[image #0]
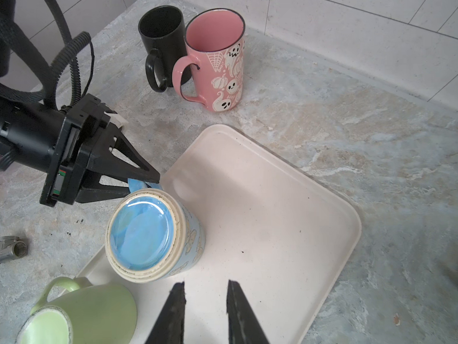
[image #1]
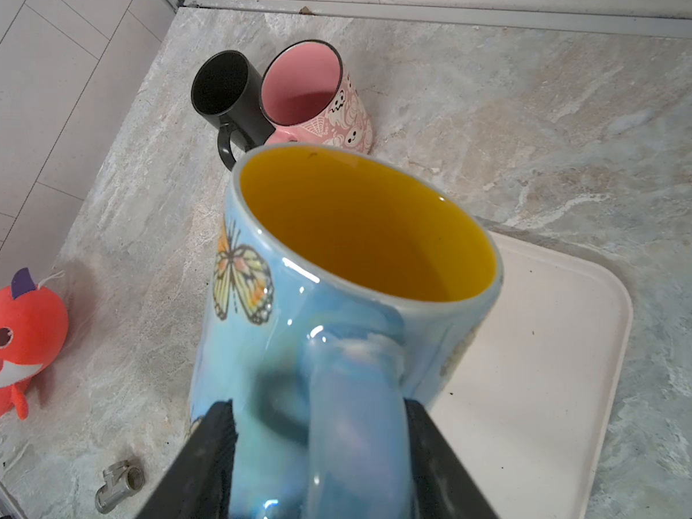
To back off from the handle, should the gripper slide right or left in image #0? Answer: Right.
